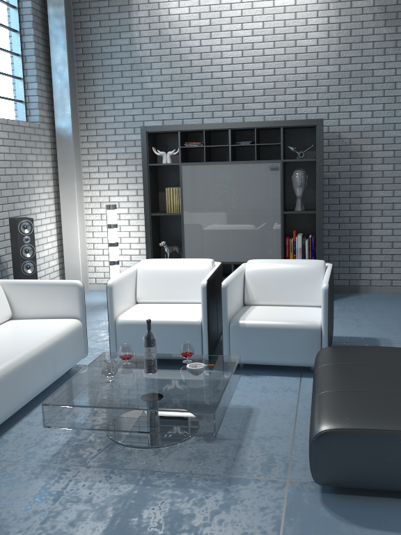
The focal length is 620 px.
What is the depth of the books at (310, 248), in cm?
663.0
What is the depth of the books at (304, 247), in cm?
664.9
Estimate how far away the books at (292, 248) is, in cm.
666.1
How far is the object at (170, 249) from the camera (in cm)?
695.9
